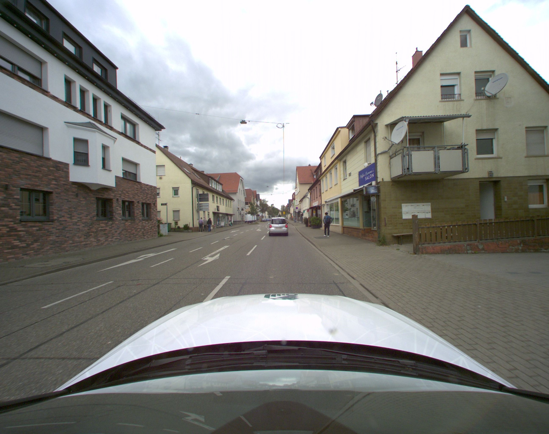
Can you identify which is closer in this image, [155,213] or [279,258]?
[279,258]

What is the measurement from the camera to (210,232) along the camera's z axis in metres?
24.7

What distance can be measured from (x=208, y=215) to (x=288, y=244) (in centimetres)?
2201

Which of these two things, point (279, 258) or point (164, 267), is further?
point (279, 258)

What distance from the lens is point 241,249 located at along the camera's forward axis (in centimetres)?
1004

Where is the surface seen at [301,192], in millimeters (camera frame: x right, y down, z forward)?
(5813, -5764, 52449)

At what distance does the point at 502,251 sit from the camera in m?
7.30

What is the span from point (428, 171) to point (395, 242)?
3323 mm

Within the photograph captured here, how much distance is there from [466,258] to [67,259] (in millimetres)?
14390

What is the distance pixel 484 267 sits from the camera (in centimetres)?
522

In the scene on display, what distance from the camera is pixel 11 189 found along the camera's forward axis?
7.80 m

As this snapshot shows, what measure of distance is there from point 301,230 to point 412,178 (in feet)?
47.9

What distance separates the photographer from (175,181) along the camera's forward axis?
24396 mm

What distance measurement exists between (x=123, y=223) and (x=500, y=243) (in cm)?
1894

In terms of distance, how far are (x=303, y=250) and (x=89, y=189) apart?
11742 millimetres

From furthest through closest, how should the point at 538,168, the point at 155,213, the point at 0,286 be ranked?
1. the point at 155,213
2. the point at 538,168
3. the point at 0,286

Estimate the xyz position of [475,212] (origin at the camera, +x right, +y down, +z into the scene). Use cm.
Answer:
(911, -15, 951)

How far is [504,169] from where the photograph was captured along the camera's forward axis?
9.52 meters

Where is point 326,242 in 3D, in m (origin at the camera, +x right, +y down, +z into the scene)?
(2.70, 1.47, 11.42)

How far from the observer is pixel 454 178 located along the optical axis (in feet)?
31.5

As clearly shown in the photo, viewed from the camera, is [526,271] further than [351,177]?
No

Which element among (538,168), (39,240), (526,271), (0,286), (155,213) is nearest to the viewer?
(526,271)

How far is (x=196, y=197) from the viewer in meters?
25.9
